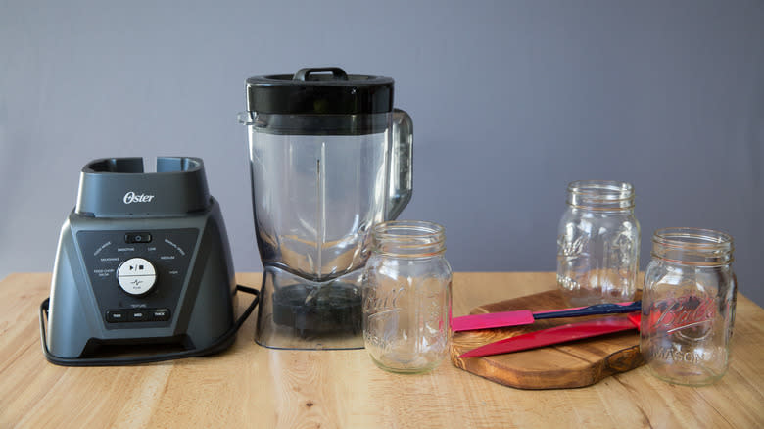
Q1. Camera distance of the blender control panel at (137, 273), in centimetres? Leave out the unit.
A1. 106.8

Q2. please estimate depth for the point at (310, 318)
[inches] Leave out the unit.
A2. 45.0

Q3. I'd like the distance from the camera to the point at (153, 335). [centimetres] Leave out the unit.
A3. 108.1

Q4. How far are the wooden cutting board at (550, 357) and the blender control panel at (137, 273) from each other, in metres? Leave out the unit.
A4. 0.430

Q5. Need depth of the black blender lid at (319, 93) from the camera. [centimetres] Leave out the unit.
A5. 107.8

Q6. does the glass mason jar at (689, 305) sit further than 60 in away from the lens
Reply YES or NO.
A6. NO.

